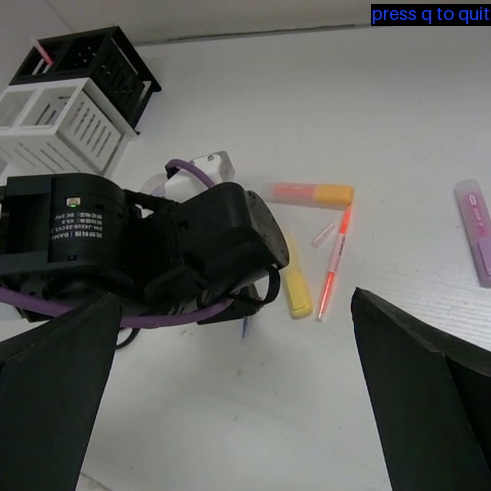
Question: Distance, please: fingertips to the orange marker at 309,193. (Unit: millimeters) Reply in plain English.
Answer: From the end effector fingertips to the orange marker at 309,193 it is 362 millimeters.

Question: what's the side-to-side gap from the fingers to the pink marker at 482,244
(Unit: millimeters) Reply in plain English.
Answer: Seen from the wrist camera, the pink marker at 482,244 is offset from the fingertips by 234 millimeters right.

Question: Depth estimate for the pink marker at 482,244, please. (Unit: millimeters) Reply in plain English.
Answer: In this image, the depth of the pink marker at 482,244 is roughly 392 millimeters.

